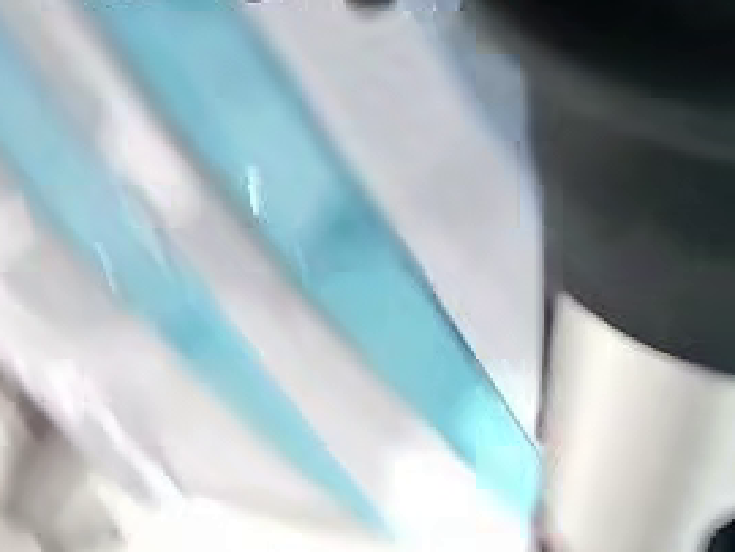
What distance is the point at (x=349, y=496) from the camera at? Roughly is fine. -> 369 millimeters
Determine whether the blue strip located at (x=298, y=216) is located at a distance greater than 120 millimeters from the camera. Answer yes or no. -> Yes
